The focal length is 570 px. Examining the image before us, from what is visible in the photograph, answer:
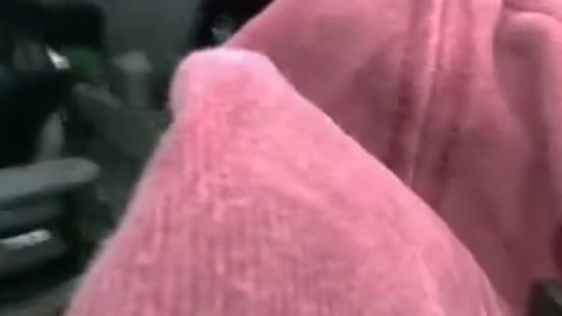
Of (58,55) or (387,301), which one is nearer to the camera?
(387,301)

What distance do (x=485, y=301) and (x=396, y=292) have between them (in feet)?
0.074

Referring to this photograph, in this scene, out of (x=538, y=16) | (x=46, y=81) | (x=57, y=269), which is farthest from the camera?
(x=46, y=81)

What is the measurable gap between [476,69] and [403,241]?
45 millimetres

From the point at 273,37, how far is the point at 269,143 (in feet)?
0.153

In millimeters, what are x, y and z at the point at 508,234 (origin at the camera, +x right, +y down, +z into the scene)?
(41, 14, 97)

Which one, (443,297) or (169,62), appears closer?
(443,297)

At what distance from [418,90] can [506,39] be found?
19 mm

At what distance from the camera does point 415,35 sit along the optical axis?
10.6 cm

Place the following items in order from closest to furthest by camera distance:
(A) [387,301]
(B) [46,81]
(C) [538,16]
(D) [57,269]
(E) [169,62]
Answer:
(A) [387,301] < (C) [538,16] < (D) [57,269] < (E) [169,62] < (B) [46,81]

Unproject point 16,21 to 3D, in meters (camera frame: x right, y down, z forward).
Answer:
(-0.079, -0.040, 0.193)

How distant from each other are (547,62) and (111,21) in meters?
0.131

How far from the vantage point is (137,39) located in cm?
17.7

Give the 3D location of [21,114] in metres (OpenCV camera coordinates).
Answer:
(-0.077, -0.012, 0.190)

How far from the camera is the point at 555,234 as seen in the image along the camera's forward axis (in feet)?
0.304

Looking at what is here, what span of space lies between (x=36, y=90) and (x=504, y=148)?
0.490 feet

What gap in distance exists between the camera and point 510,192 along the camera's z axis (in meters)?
0.098

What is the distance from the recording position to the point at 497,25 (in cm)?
10.5

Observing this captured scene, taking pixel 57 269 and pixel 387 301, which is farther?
pixel 57 269

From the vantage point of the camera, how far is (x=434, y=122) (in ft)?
0.335

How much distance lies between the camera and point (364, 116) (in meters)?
0.107

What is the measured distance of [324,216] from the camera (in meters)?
0.069

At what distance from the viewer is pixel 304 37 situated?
0.375ft
